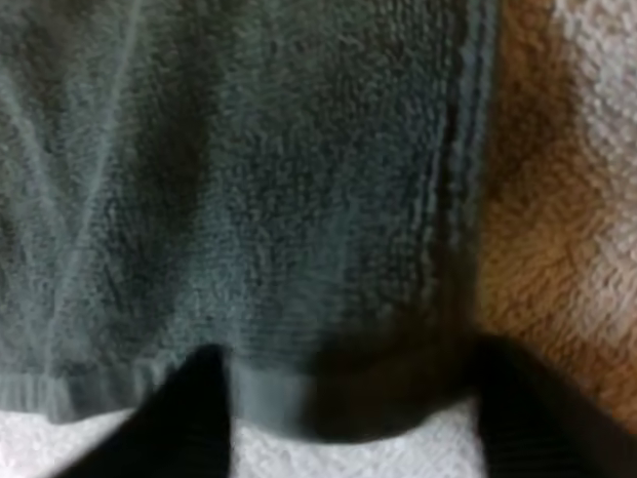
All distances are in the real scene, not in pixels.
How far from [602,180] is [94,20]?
12.0cm

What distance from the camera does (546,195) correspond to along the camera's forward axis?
0.104 m

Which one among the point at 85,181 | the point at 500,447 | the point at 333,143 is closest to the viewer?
the point at 500,447

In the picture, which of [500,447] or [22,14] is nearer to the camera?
[500,447]

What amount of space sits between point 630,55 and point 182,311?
0.104m

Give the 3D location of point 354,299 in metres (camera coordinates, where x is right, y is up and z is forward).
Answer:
(0.007, -0.011, 0.113)

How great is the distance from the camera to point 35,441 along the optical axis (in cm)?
19.7

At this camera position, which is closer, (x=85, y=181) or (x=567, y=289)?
(x=567, y=289)

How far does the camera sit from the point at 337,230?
11.9 centimetres

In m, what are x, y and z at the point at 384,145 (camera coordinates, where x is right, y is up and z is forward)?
(0.012, 0.017, 0.113)

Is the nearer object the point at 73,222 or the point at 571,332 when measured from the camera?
the point at 571,332

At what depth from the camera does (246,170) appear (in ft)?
0.425

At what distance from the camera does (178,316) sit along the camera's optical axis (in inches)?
5.77

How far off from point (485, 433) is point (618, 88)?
0.058 m

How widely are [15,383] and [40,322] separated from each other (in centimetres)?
2.3

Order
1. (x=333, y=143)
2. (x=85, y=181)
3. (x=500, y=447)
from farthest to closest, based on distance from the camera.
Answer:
(x=85, y=181)
(x=333, y=143)
(x=500, y=447)

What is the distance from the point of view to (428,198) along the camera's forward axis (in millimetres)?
108

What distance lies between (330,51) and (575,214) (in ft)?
0.170

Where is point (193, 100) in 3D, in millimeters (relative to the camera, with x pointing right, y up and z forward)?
(-27, 30, 135)

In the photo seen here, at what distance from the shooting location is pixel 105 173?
0.150m

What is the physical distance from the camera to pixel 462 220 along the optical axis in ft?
0.351

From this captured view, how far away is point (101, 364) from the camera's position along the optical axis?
15.7cm

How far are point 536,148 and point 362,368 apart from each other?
1.89 inches
